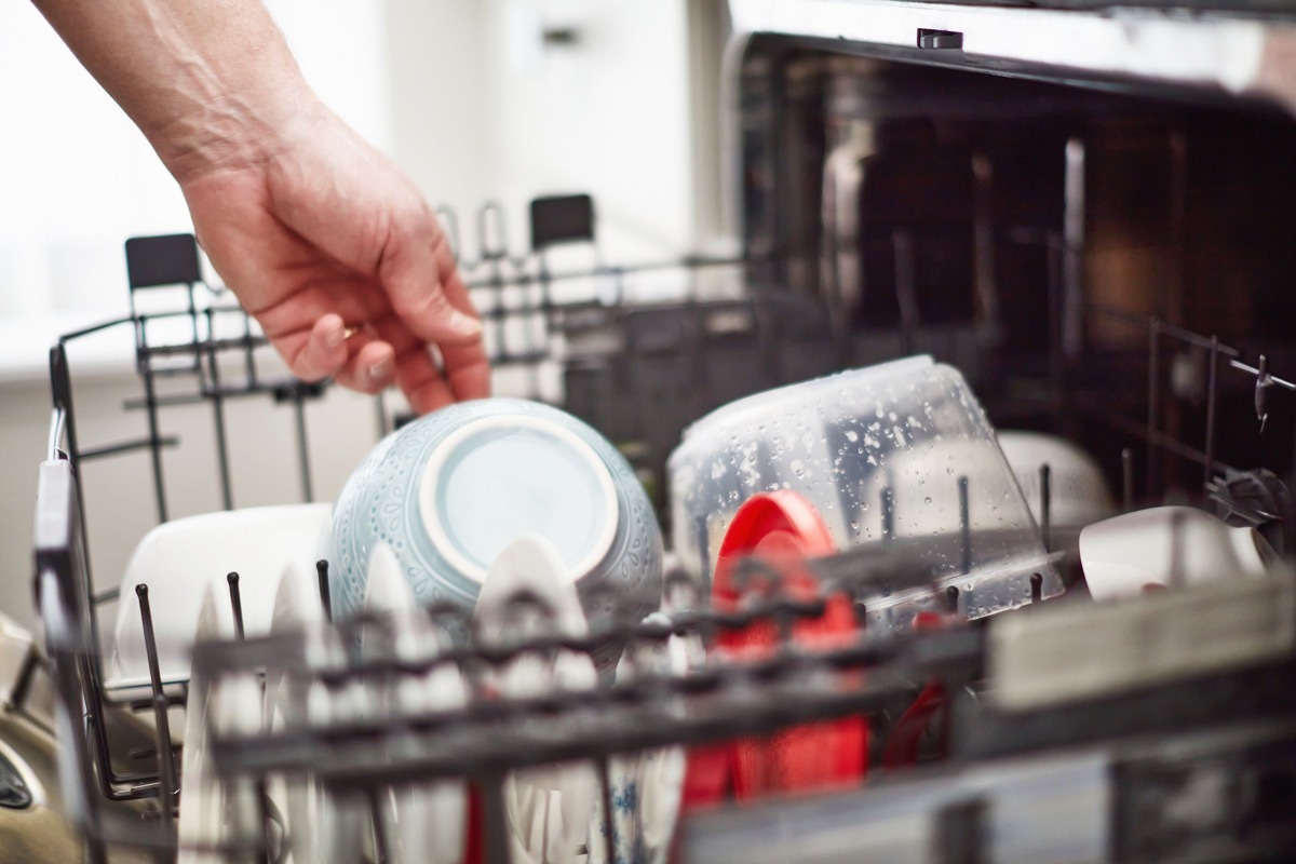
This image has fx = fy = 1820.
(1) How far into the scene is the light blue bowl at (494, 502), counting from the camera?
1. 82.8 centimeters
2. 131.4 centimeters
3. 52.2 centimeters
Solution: 1
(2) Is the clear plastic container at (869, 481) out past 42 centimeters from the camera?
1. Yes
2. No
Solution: 1
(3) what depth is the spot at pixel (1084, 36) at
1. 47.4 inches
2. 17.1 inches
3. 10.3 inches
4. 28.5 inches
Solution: 4
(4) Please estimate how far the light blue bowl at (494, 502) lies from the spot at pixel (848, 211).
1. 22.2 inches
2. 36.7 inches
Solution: 1
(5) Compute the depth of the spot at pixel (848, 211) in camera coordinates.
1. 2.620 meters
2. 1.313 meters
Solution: 2
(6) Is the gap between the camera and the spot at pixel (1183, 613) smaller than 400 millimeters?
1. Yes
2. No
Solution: 2
